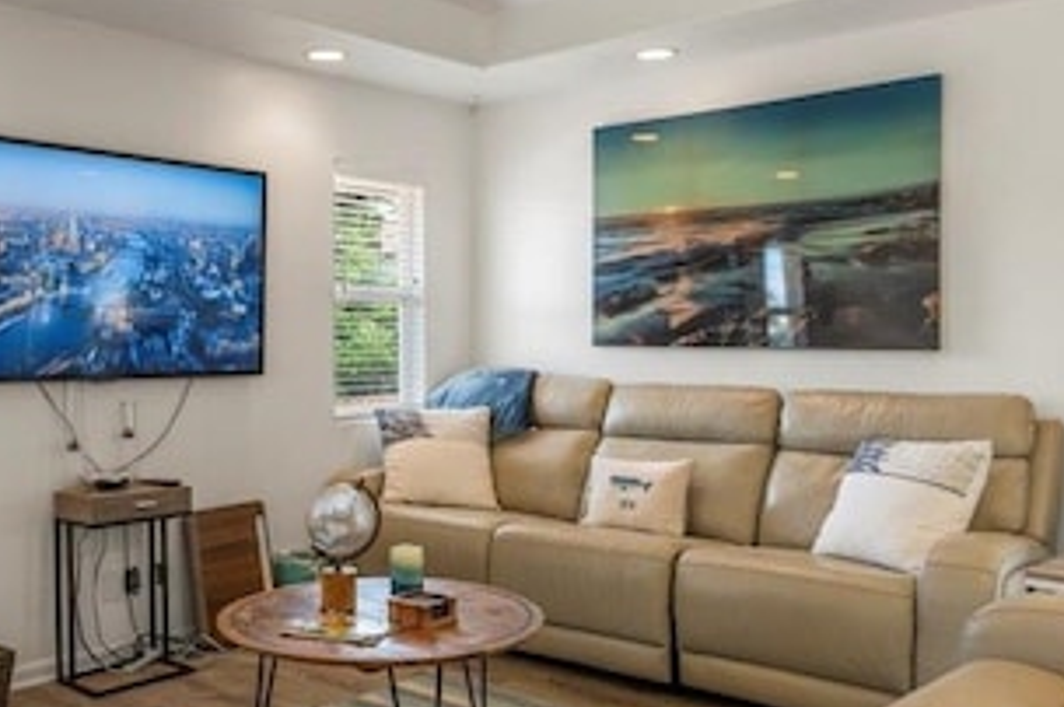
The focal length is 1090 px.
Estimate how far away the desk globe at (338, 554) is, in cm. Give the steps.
Endpoints: (359, 481), (321, 616)
Real span ~ 40.3 cm
Apparent span = sqrt((359 - 321)**2 + (616 - 481)**2) = 140 px
Distance from the camera = focal length * real span / apparent span = 1090 * 40.3 / 140 = 313.8 cm
